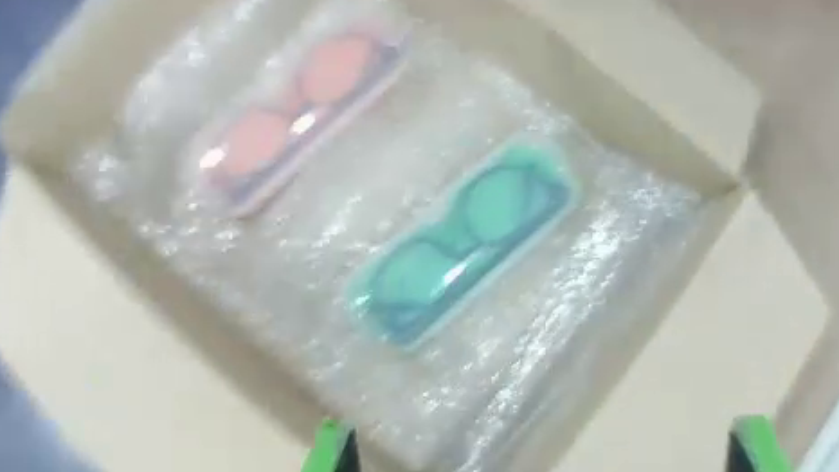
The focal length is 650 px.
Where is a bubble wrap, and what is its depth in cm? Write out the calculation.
Position in the image: (442, 400)
Edges: (272, 350), (493, 65)
Span in the image = sqrt((493 - 272)**2 + (350 - 65)**2) = 361 px
Physical span ~ 24.3 cm
Distance = focal length * physical span / span in the image = 650 * 24.3 / 361 = 43.8 cm
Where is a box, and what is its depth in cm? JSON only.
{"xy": [179, 408], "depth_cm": 30.7}
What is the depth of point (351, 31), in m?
0.433
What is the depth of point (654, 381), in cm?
32.7
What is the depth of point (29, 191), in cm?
31.5
